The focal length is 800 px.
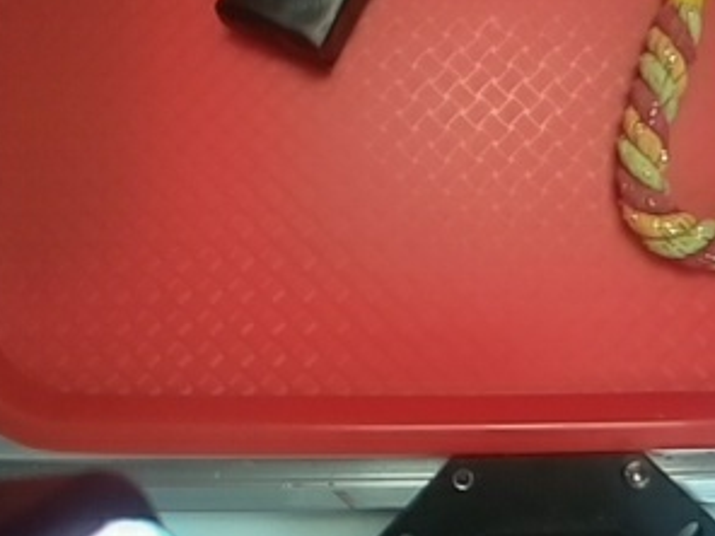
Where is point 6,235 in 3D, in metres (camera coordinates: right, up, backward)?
(-0.126, 0.012, -0.303)

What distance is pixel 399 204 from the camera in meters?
0.284

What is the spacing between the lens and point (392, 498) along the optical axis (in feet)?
0.926

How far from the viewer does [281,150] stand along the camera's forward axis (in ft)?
0.956

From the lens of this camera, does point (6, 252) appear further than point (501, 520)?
Yes

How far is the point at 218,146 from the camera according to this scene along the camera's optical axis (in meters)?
0.294

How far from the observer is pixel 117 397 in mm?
294

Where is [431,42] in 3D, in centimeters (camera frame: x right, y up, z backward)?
(2.6, 8.2, -28.6)

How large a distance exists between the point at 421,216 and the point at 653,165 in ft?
0.273

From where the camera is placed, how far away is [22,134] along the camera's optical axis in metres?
0.304

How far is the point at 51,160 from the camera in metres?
0.302

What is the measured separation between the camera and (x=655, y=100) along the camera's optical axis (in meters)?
0.264

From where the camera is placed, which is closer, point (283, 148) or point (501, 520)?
point (501, 520)

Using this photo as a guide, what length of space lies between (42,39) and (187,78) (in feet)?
0.187

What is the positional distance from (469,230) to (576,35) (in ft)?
0.268

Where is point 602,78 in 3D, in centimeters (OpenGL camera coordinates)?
(8.7, 6.8, -27.7)

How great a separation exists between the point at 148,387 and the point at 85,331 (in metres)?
0.030

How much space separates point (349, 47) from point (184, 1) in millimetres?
63

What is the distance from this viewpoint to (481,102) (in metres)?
0.282

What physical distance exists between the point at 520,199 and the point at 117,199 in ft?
0.473
